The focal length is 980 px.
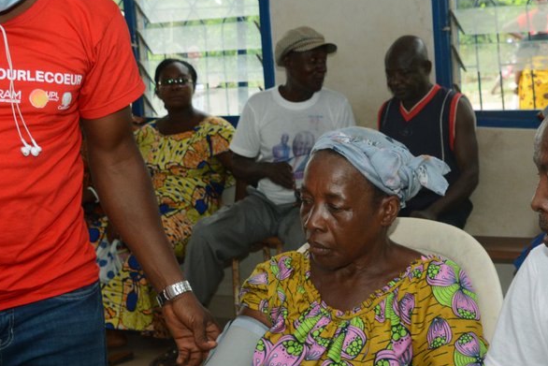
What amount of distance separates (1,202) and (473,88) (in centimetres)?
364

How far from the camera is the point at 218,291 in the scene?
19.2 feet

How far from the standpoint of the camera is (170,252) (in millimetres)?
2176

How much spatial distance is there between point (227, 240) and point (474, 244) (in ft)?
9.28

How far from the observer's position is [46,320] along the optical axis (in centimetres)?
208

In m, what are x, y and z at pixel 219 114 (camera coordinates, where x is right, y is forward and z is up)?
(-0.34, 6.21, 0.43)

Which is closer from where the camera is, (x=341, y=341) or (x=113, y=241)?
(x=341, y=341)

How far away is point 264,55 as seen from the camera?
19.3 ft

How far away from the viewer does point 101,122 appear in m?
2.16

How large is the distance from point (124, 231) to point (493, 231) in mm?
3360

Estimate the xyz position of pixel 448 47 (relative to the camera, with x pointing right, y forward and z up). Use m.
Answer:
(0.94, 5.23, 0.73)

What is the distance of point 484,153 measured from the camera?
5.14 meters

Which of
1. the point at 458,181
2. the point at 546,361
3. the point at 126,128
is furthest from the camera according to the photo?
the point at 458,181

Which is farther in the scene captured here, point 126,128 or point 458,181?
point 458,181

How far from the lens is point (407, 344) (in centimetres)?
209

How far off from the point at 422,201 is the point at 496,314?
2626 mm

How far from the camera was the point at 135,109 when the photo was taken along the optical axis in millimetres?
6617

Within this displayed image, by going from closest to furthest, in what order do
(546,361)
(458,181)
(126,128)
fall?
(546,361) < (126,128) < (458,181)

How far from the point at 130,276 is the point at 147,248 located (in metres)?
3.18

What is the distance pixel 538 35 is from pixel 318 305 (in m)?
3.22

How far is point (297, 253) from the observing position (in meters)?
2.37

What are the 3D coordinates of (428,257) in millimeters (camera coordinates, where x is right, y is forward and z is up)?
(354, 2221, -171)
